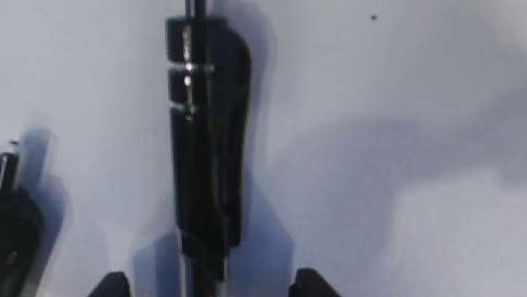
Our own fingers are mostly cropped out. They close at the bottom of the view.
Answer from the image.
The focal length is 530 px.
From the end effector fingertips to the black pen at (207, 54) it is 2.1 in.
